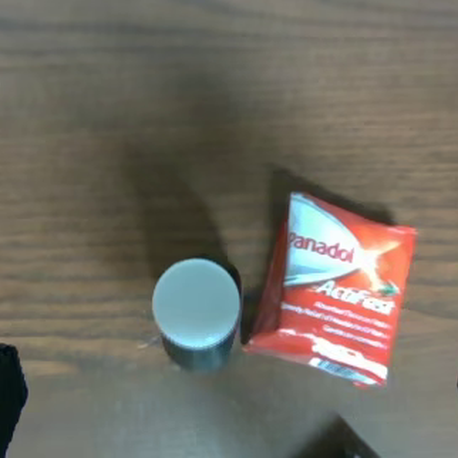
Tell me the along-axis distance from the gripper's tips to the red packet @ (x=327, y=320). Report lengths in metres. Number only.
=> 0.104
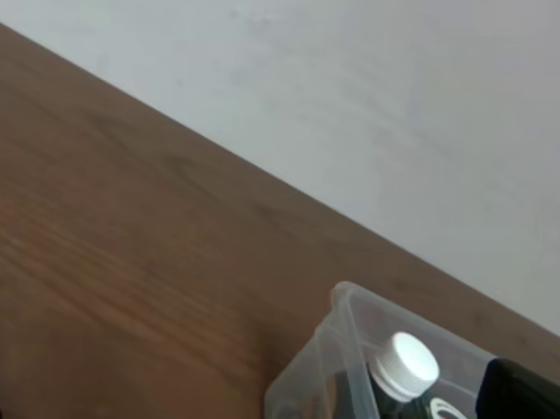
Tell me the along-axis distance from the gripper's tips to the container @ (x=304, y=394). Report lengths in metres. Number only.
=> 0.142
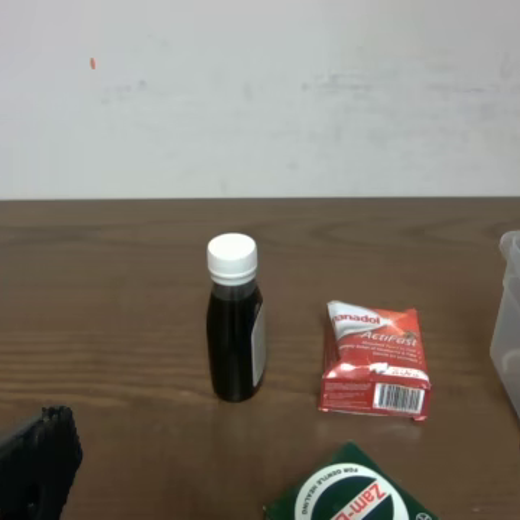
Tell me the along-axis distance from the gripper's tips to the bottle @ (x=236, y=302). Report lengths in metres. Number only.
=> 0.173
